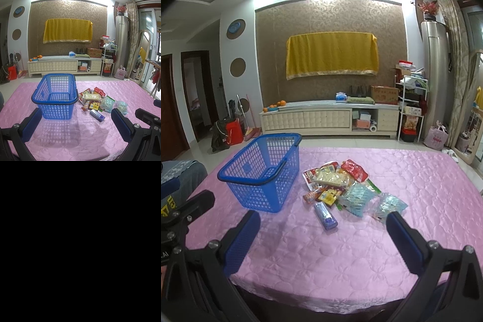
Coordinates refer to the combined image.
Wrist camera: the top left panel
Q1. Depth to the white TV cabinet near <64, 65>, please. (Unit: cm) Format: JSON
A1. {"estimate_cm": 167.0}

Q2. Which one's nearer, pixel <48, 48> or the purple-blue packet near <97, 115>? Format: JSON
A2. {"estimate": "purple-blue packet near <97, 115>"}

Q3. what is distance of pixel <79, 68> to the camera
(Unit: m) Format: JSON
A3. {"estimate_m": 1.811}

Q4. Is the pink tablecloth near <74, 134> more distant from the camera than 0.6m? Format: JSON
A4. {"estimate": false}

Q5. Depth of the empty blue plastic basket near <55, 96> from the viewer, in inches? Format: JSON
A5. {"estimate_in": 18.2}

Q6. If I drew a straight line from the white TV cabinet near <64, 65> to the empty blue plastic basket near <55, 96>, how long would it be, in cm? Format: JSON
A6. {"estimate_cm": 128.7}

